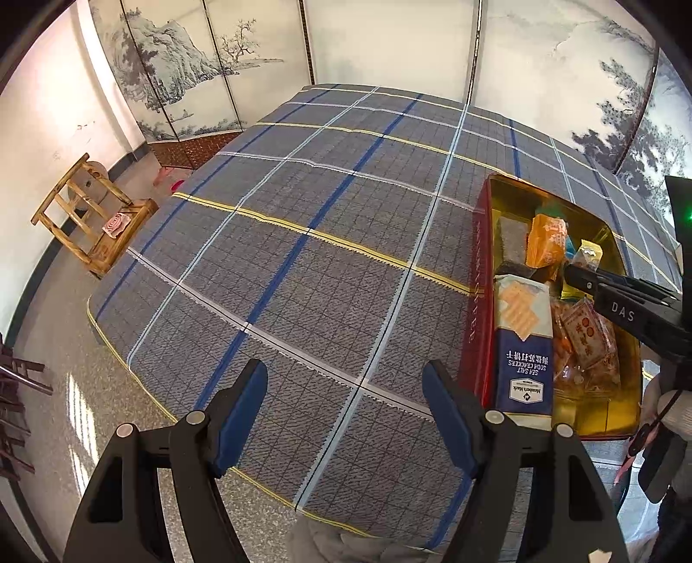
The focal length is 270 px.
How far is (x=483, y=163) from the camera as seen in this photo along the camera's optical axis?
30.8 cm

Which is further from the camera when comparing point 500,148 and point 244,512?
point 500,148

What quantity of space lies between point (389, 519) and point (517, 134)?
60.6 cm

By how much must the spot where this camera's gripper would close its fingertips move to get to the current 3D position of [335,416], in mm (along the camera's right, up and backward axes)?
(-6, -51, -43)

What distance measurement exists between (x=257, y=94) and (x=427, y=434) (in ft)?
3.910

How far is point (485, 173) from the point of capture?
296 millimetres

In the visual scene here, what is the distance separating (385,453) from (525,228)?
233 mm

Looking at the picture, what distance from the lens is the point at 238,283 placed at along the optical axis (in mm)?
233

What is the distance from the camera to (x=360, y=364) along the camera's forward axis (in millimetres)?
191

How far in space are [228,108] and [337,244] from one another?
1.204 m

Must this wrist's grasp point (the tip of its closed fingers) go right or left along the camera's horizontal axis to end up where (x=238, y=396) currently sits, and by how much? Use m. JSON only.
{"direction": "left", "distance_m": 0.037}

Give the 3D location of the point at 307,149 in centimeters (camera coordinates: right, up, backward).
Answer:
(-5.3, 20.8, -34.0)

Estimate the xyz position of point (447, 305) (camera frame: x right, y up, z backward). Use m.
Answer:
(0.086, -0.010, -0.209)

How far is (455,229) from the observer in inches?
9.77

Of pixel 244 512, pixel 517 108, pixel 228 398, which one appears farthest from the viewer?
pixel 517 108

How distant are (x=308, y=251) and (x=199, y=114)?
53.14 inches

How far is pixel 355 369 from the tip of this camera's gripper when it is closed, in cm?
6.3

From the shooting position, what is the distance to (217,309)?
0.723 ft

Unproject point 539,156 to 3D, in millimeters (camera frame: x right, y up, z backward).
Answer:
(345, 242, -329)

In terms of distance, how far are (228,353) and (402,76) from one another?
31.60 inches

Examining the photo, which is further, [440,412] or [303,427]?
[303,427]

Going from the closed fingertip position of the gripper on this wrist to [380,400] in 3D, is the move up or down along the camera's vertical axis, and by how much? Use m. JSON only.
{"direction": "down", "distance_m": 0.040}

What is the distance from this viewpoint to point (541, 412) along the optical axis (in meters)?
0.132

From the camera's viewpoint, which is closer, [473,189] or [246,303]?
[246,303]

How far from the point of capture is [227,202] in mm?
294

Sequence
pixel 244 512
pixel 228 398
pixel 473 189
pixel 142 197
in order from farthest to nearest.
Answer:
pixel 142 197, pixel 473 189, pixel 244 512, pixel 228 398

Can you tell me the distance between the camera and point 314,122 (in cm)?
39.0
